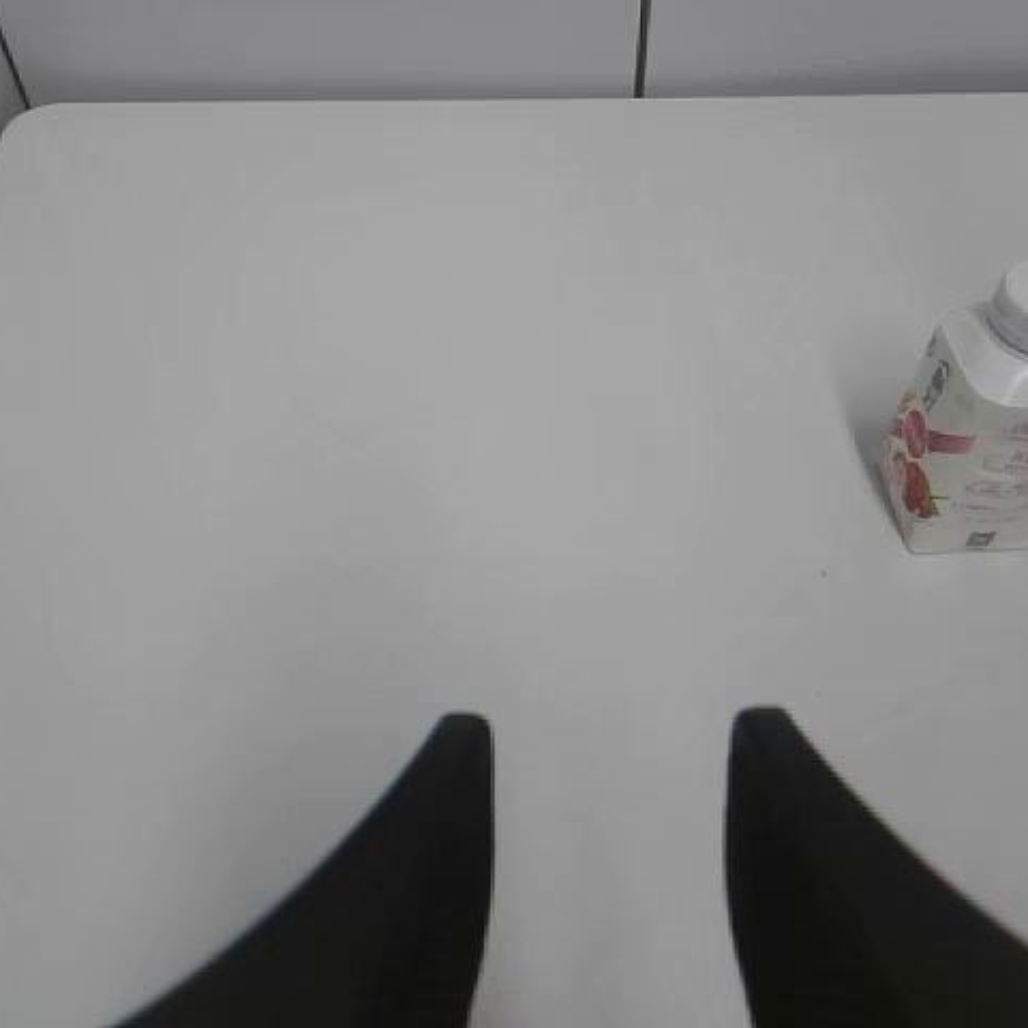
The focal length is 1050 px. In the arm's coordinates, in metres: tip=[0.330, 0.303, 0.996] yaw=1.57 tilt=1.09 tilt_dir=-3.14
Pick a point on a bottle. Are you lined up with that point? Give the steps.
Bottle: at (990, 450)
Spot straight below the gripper: below the image
Offset right in the image ≈ 0.142 m
Offset up in the image ≈ 0.214 m
Image right, in the arm's axes = (cos(yaw), sin(yaw)) = (cos(1.57), sin(1.57)) = (0.001, 1.000)
Image up, in the arm's axes = (-sin(yaw), cos(yaw)) = (-1.000, 0.001)
Move = offset right × image right + offset up × image up = 0.142 × (0.001, 1.000) + 0.214 × (-1.000, 0.001) = (-0.214, 0.142) m
New position = tip + move = (0.330, 0.303) + (-0.214, 0.142) = (0.116, 0.445) m
Length of the move = √((-0.214)² + 0.142²) = 0.257 m
Lined up (within 0.02 m)? 0.257 ≥ 0.02, so no
